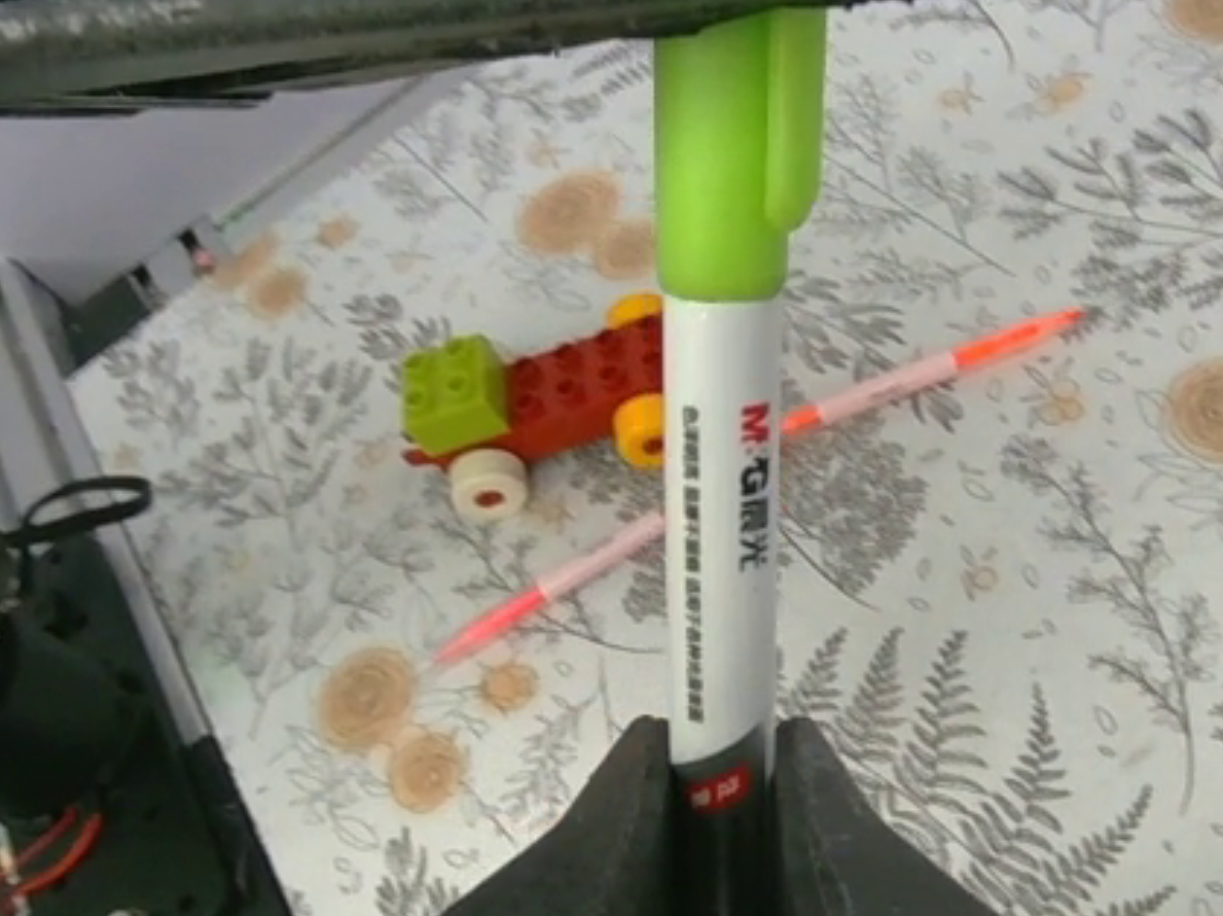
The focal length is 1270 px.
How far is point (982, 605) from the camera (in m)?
0.387
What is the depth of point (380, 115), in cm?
61.3
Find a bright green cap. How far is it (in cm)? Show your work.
Pixel: (739, 71)
Endpoints: (655, 154), (821, 154)
Size in the image = 821 - 655 = 166 px
Real size ≈ 1.3 cm
Depth = focal length * real size / size in the image = 1270 * 1.3 / 166 = 9.9 cm
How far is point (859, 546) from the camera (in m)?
0.409
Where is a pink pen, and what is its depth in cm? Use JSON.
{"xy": [929, 371], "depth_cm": 42.5}
